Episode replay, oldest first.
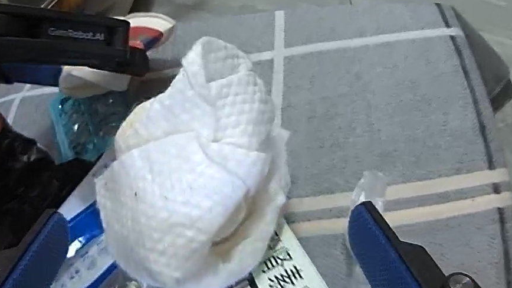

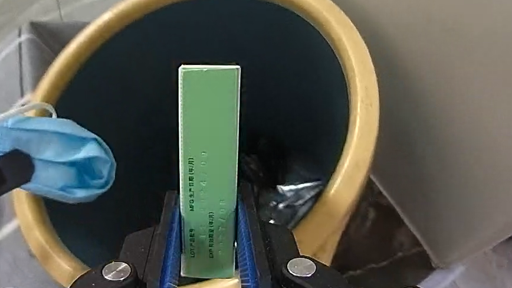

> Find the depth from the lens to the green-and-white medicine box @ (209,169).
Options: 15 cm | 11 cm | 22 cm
11 cm
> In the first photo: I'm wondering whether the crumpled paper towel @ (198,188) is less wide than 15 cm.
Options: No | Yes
Yes
